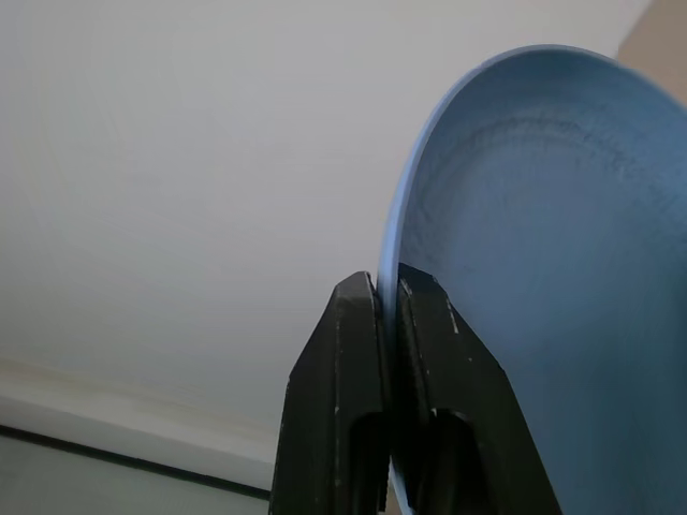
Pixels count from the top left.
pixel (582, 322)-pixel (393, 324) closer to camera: pixel (393, 324)
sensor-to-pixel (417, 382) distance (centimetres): 6.5
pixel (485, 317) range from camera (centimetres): 12.5
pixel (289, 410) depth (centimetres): 6.1
